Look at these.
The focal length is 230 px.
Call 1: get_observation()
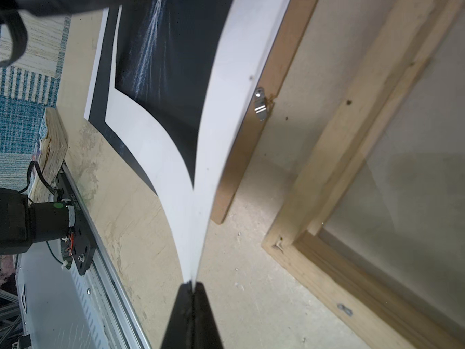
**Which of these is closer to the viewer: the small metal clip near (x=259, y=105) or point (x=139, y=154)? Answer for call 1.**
the small metal clip near (x=259, y=105)

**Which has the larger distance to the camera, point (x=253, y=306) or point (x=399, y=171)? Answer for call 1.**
point (x=253, y=306)

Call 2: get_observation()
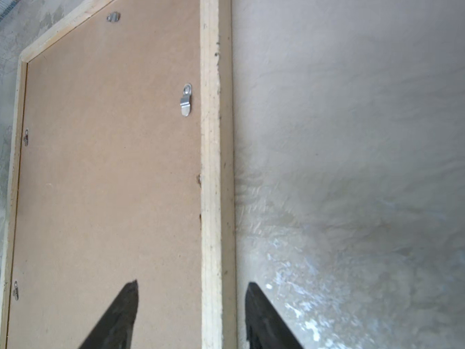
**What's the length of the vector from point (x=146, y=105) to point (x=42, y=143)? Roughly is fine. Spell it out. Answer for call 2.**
twenty centimetres

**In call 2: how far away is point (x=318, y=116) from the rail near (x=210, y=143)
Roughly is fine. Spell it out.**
seven centimetres

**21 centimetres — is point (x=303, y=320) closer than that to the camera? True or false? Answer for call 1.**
true

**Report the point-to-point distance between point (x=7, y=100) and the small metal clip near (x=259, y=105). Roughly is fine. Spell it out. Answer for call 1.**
sixty-three centimetres

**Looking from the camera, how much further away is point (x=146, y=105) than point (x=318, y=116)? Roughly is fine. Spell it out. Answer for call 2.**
six centimetres

